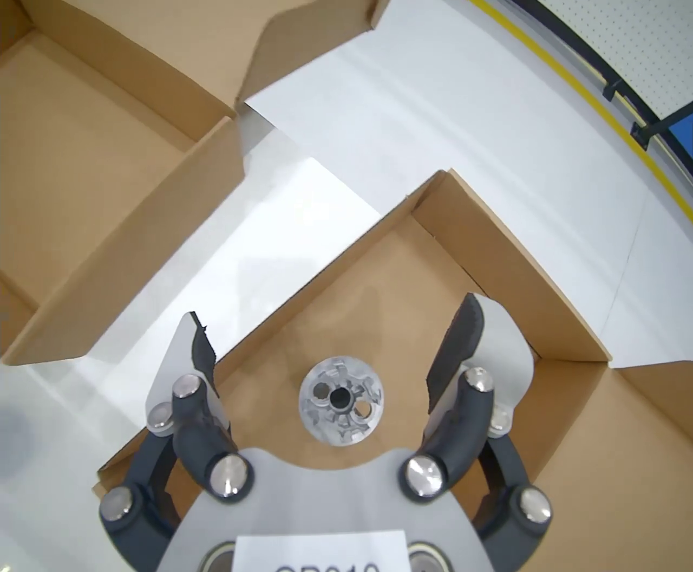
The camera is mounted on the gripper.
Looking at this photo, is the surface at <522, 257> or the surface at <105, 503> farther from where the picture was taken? the surface at <522, 257>
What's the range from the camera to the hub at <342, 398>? about 17.1 cm
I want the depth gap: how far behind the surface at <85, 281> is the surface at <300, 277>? about 8.5 cm
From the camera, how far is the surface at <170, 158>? about 23.6 cm
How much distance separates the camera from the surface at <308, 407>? about 16.9 cm
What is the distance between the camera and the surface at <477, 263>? about 24.3 cm
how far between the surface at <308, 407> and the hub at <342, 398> about 2.2 cm
